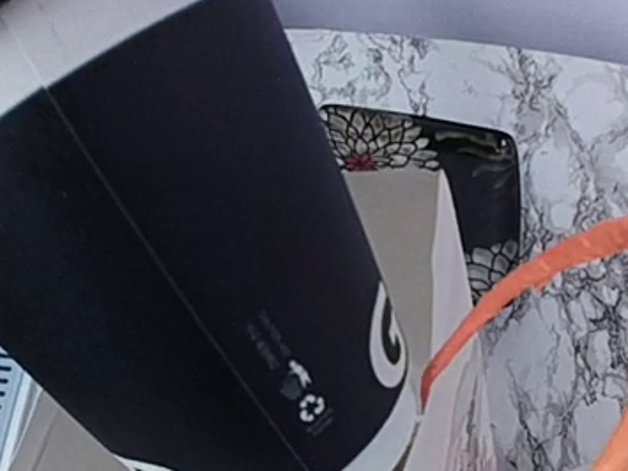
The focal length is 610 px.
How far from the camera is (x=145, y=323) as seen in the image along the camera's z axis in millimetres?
80

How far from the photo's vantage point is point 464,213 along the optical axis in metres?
0.519

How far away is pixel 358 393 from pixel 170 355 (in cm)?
3.6

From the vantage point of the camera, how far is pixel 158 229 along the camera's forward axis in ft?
0.249

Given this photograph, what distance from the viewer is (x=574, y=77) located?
648 millimetres

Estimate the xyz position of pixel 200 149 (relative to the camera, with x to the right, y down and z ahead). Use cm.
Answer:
(-1.4, -1.1, 7.6)

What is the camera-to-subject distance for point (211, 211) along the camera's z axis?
79 mm

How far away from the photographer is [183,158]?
75mm

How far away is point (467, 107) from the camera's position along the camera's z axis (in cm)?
60.9

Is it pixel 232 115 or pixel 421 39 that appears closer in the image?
pixel 232 115

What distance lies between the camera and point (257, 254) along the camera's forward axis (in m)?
0.085

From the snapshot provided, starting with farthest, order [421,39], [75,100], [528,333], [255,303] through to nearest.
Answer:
[421,39], [528,333], [255,303], [75,100]

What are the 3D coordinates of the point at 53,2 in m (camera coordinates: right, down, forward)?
(-0.029, -0.027, 0.061)

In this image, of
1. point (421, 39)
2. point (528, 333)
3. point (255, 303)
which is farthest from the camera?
point (421, 39)

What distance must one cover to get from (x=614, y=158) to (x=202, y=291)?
0.595m

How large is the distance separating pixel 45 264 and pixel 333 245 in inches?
1.71

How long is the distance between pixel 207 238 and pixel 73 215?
18 mm

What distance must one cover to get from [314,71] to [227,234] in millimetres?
588

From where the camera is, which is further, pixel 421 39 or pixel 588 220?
pixel 421 39

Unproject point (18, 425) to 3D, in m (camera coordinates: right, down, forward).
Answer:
(-0.228, 0.142, 0.415)

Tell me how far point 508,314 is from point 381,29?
1.378 ft

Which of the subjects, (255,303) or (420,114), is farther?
(420,114)

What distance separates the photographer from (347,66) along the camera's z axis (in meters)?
0.645
